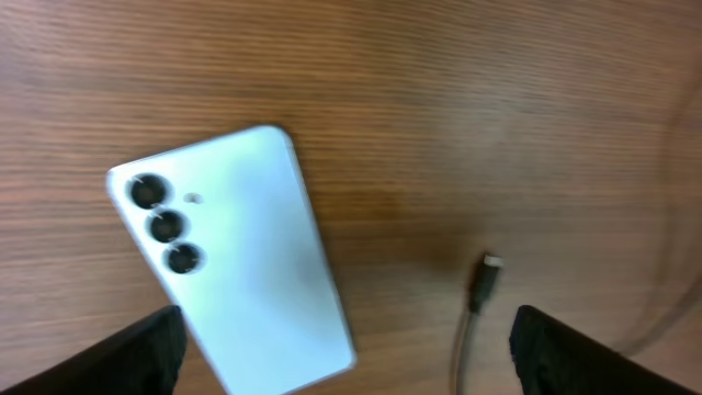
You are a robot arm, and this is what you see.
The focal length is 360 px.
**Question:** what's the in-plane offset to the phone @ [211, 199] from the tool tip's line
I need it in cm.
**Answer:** Lining the jaws up with the phone @ [211, 199] requires a translation of 5.7 cm left and 0.7 cm up.

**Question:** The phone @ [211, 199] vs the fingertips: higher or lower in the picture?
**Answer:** In the picture, the phone @ [211, 199] appears higher than the fingertips.

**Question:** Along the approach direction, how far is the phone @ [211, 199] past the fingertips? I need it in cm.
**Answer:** Depth-wise, along the approach, the phone @ [211, 199] lies in front of the fingers by 6.1 cm.

